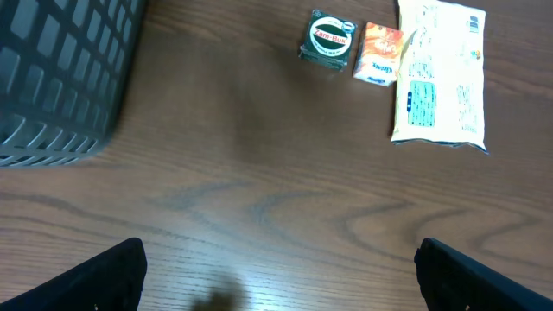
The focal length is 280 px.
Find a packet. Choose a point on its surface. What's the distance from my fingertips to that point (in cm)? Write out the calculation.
Where the fingertips would meet: at (275, 255), depth: about 9.5 cm
Packet: at (441, 77), depth: about 36.3 cm
Forward = object depth - fingertip depth = 36.3 - 9.5 = 26.8 cm
Right of the fingertips: about 21.3 cm
Down from the fingertips: about -13.7 cm
Total distance = sqrt(forward^2 + right^2 + down^2) = sqrt(26.8^2 + 21.3^2 + (-13.7)^2) = 36.9 cm
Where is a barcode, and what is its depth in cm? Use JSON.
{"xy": [473, 22], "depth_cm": 37.7}
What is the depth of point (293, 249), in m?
0.346
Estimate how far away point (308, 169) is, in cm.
36.2
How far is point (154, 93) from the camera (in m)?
0.351
